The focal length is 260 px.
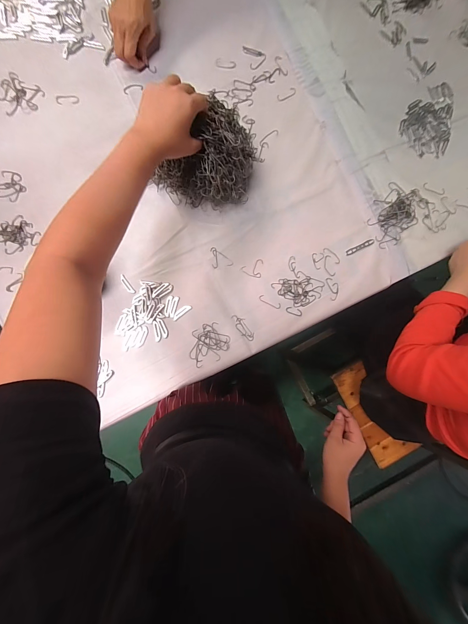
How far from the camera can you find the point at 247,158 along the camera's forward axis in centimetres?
44.1

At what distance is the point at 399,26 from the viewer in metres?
0.577

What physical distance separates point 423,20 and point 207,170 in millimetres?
665

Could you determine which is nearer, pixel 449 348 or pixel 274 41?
pixel 449 348

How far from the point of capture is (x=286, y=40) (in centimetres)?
55.6

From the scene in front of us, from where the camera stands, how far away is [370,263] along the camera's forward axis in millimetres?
529

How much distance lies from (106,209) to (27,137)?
1.392 feet

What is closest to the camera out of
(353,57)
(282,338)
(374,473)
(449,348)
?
(449,348)

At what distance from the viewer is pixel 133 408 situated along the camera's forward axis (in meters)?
0.467

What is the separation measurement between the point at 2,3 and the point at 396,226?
0.923 meters

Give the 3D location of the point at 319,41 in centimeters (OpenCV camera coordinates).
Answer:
(18.6, -58.5, 56.1)

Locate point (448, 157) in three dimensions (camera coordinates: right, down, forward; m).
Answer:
(0.463, -0.335, 0.556)

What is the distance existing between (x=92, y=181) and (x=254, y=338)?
1.150 ft

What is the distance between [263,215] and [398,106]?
1.299 ft

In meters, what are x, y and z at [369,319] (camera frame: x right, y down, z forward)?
(0.396, 0.023, 0.753)

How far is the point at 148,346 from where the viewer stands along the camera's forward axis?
487 millimetres

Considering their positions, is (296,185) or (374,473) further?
(374,473)

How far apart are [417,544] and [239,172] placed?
2.025m

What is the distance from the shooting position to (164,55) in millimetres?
541

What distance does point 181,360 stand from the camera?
0.488m

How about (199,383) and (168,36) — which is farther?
(168,36)

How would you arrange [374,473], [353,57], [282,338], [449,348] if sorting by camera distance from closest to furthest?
1. [449,348]
2. [282,338]
3. [353,57]
4. [374,473]

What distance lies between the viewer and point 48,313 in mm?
190
